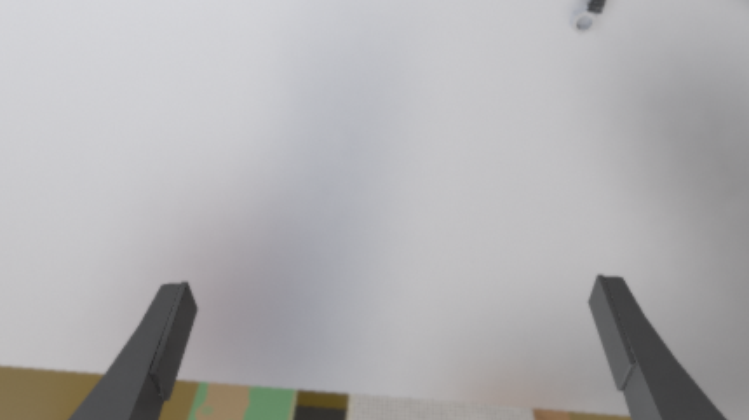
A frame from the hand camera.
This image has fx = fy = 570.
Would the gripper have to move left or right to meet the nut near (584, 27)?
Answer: right
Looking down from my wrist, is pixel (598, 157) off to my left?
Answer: no
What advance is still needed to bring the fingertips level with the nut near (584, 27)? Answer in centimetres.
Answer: 28.8 cm
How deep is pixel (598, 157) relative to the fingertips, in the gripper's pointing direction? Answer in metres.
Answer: 0.290 m
